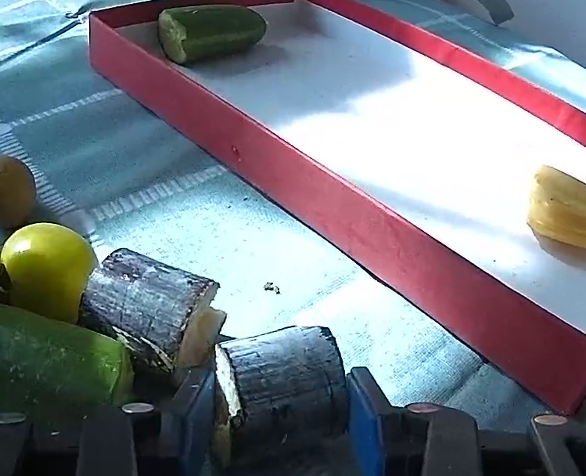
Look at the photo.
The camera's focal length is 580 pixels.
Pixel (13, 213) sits 8.2 inches from the camera.
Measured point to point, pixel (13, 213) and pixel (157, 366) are 3.8 inches apart.
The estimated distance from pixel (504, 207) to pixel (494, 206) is 0.2 inches.
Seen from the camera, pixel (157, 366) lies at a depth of 6.3 inches.
